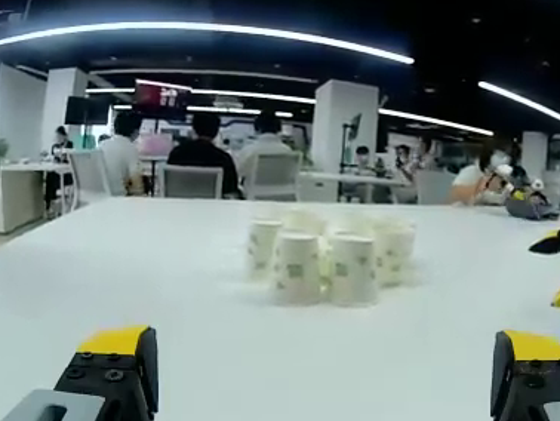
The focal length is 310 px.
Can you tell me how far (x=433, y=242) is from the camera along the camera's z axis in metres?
0.683

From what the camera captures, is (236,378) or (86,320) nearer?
(236,378)

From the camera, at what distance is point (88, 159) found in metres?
1.888

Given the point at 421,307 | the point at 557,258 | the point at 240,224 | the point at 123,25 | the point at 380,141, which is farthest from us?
the point at 380,141

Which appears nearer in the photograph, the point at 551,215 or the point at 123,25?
the point at 551,215

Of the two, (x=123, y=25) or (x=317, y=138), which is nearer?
(x=123, y=25)

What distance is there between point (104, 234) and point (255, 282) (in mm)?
392

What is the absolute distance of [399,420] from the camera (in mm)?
176

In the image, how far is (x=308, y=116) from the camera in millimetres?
5163

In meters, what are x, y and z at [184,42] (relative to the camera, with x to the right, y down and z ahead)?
(-1.541, -2.475, 4.128)

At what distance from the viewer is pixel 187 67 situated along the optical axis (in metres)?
5.022

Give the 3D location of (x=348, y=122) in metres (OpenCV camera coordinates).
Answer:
(1.028, -1.343, 4.578)

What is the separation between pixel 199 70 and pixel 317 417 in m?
5.720

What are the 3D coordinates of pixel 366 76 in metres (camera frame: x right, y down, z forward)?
(1.376, -2.210, 4.702)

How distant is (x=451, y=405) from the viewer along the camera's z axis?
181mm

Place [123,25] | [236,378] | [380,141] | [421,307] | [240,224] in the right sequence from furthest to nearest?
1. [380,141]
2. [123,25]
3. [240,224]
4. [421,307]
5. [236,378]

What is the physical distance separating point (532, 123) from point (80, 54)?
803.0 centimetres

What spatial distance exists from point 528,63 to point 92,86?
7847mm

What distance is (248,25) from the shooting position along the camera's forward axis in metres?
3.419

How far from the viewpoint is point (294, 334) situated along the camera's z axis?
306mm

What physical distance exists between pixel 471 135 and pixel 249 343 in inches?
203.37

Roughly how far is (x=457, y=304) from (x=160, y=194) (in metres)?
2.045

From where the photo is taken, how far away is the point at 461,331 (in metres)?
0.289
